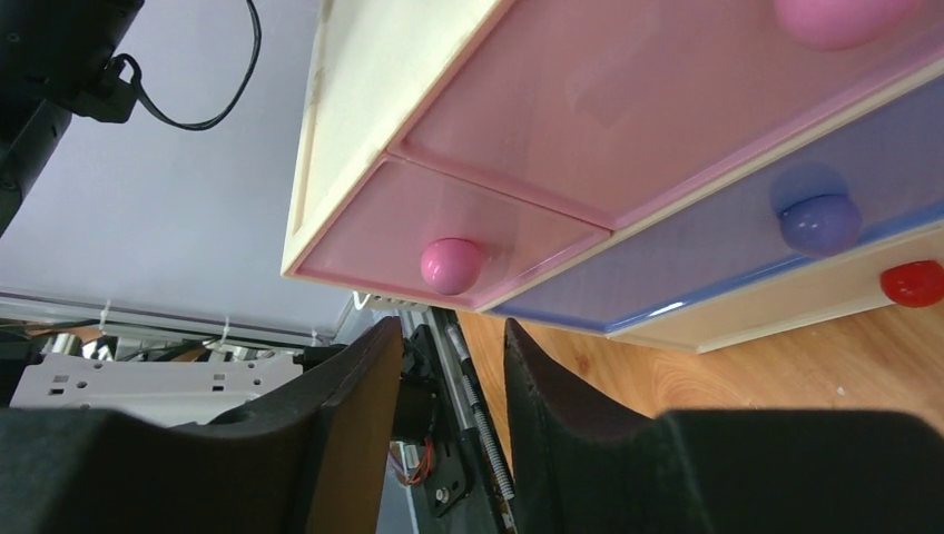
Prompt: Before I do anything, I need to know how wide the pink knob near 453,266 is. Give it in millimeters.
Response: 19

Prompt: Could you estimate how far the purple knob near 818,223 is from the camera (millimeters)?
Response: 135

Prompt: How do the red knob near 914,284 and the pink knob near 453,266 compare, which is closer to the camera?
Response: pink knob

